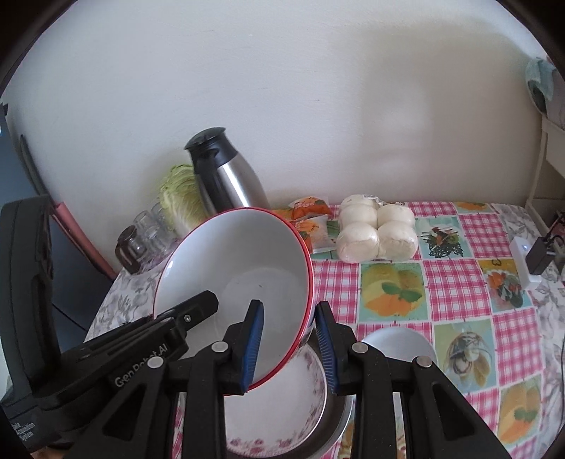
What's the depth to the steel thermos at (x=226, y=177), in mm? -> 347 mm
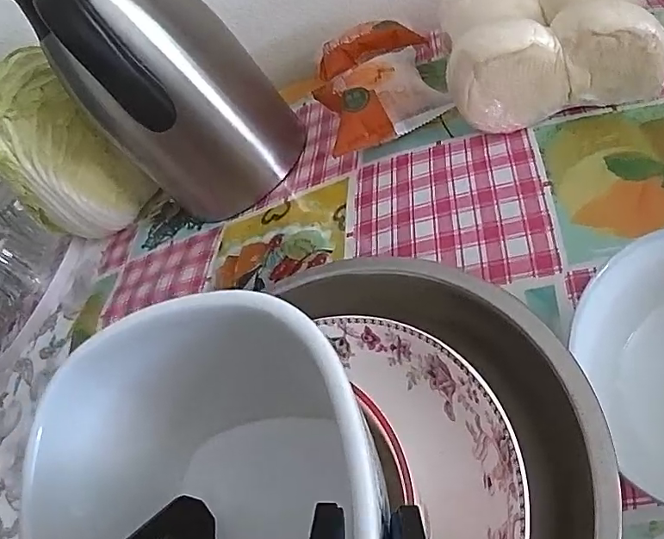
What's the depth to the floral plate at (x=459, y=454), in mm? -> 194 mm
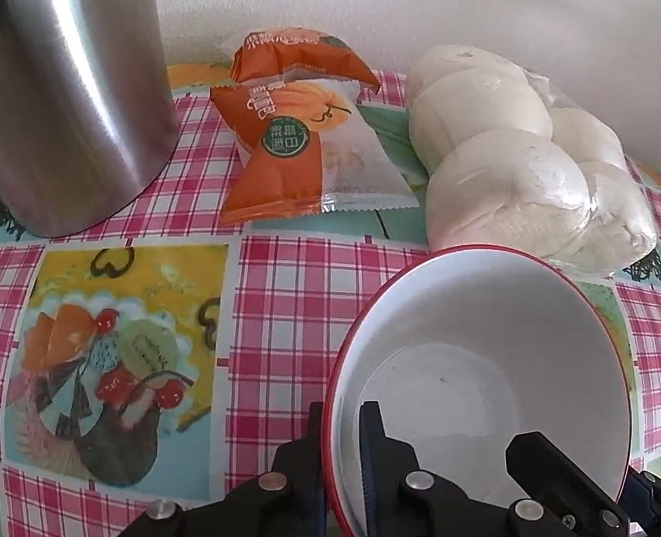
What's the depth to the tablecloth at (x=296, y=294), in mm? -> 160 mm
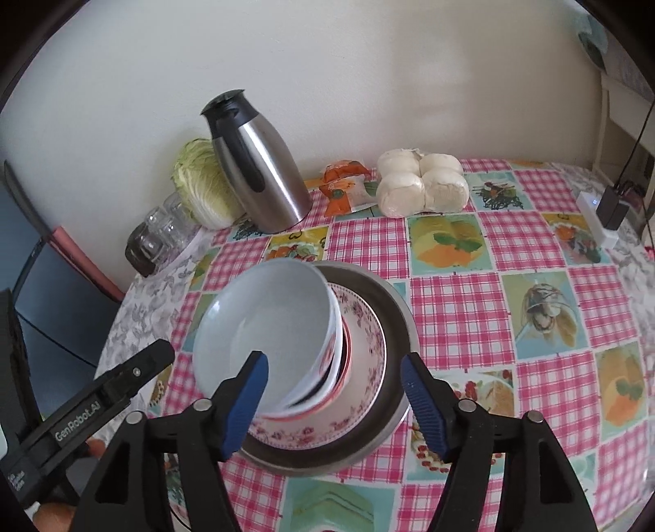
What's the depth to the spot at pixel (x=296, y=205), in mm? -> 447 mm
